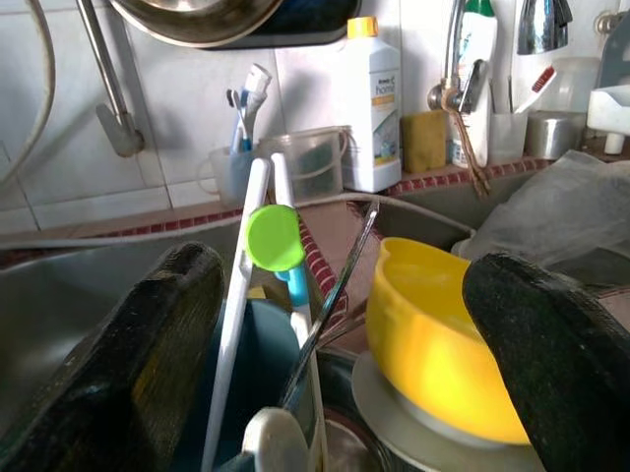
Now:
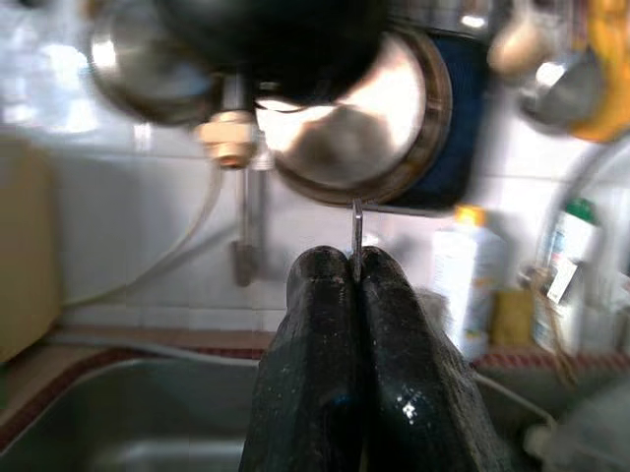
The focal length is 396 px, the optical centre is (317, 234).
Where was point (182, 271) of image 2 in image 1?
[61, 159]
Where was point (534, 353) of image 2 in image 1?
[450, 173]
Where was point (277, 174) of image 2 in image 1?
[132, 18]
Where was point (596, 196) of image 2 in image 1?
out of view
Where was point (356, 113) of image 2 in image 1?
out of view
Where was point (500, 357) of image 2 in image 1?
[416, 181]
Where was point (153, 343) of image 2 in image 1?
[47, 239]
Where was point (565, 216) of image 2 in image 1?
[464, 17]
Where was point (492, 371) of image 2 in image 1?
[409, 195]
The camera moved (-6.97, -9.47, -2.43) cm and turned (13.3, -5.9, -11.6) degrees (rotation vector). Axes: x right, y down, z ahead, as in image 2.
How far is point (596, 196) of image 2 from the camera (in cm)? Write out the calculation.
In image 1: out of view, so can't triangulate
Estimated depth ≈ 63.9 cm
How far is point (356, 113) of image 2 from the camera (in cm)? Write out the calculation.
In image 1: out of view, so can't triangulate
Estimated depth ≈ 50.9 cm
